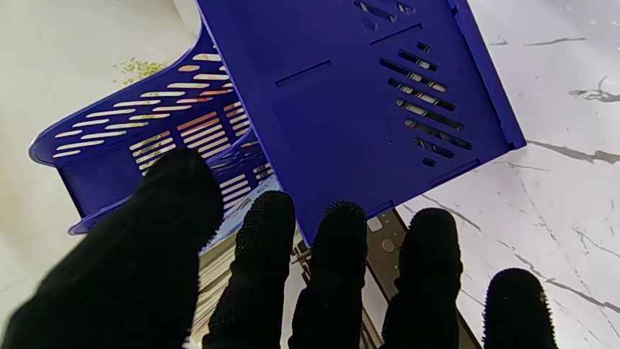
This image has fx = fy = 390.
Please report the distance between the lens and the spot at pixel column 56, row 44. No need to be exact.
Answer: About 79 centimetres.
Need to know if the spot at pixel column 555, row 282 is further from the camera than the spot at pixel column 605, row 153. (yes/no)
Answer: Yes.
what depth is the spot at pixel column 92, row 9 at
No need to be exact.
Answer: About 84 centimetres.
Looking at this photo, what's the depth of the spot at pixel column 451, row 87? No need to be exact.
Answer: About 21 centimetres.
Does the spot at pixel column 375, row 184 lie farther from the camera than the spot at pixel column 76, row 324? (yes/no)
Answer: Yes.
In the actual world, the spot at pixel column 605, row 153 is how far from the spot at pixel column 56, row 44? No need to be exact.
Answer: About 91 centimetres.
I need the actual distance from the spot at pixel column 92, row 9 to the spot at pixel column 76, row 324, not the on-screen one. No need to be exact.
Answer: About 95 centimetres.
